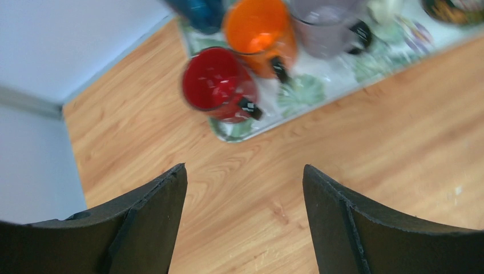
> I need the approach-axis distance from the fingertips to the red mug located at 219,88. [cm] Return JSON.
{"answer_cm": 23}
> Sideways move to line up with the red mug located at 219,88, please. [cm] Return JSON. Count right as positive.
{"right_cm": -4}
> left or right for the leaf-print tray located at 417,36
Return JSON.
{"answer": "right"}
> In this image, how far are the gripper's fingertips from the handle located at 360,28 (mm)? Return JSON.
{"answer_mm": 224}
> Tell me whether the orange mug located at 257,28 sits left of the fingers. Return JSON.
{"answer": false}
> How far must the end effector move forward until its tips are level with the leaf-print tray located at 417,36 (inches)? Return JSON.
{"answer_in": 9}
